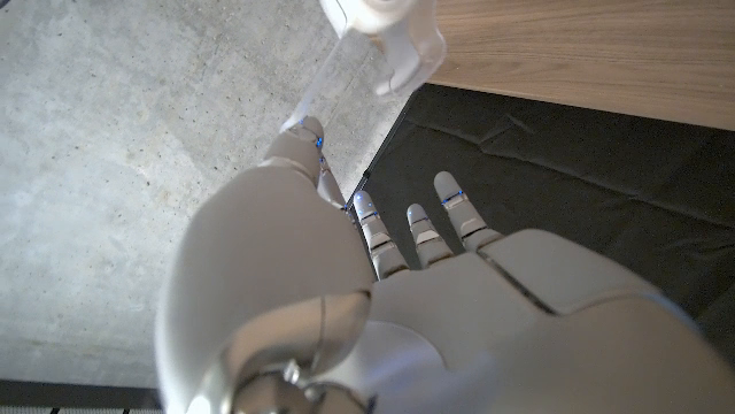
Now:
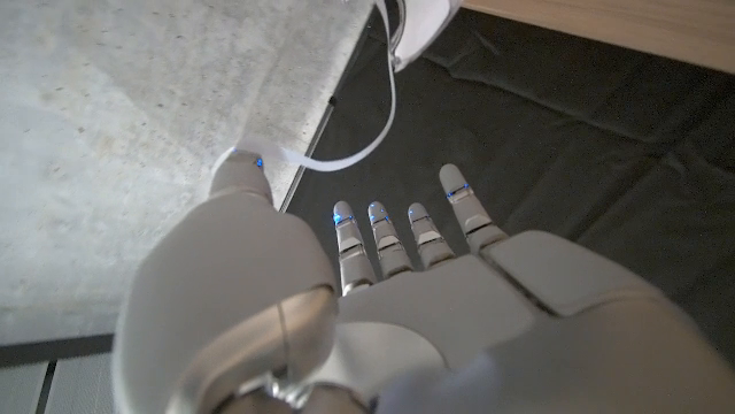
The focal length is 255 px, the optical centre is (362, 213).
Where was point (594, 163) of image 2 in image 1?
[664, 246]
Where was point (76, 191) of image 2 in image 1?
[129, 236]
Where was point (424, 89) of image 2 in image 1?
[455, 164]
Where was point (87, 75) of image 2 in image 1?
[165, 141]
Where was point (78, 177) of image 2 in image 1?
[134, 223]
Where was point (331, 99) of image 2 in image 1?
[365, 172]
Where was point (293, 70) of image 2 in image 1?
[333, 146]
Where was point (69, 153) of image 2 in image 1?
[133, 202]
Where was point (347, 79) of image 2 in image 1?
[382, 156]
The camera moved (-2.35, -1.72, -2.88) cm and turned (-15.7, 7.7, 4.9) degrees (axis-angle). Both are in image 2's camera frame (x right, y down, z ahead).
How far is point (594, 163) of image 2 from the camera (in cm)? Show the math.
Match in image 1: (664, 246)
Lens distortion: small
Corrected for the turn = (664, 246) rotated by (15.7, -7.7, -4.9) degrees = (595, 154)
Disparity in y = 154 - 163 = -9 px, too small to triangulate
Depth ~ 38.5 cm
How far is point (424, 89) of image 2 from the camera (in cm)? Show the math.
Match in image 1: (455, 164)
Lens distortion: small, but non-square pixels can throw off triangulation
Depth ~ 62.9 cm
